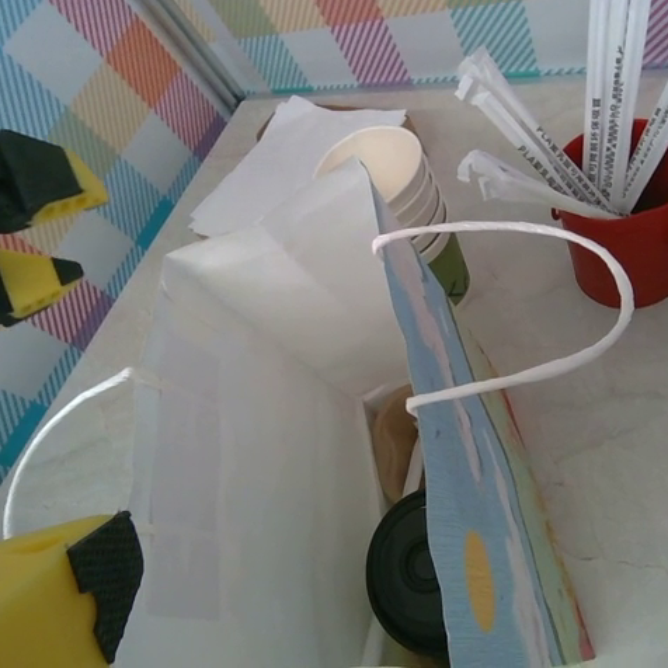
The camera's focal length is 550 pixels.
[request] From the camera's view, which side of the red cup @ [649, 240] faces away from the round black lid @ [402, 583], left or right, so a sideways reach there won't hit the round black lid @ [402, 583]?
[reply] right
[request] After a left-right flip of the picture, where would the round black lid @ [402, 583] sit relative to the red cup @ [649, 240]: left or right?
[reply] right
